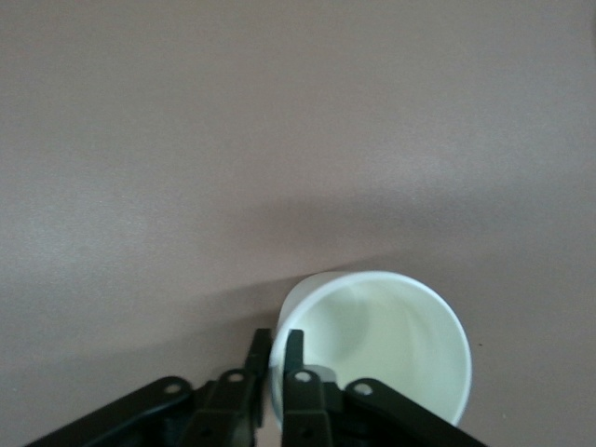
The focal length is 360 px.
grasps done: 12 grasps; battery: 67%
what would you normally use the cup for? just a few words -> holding drinks
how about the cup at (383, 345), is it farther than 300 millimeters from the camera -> No
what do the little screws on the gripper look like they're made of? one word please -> metal
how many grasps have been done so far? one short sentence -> 12 grasps have been done so far.
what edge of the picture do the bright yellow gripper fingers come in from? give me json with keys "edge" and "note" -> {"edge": "bottom", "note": "the gripper fingers are black, not yellow"}
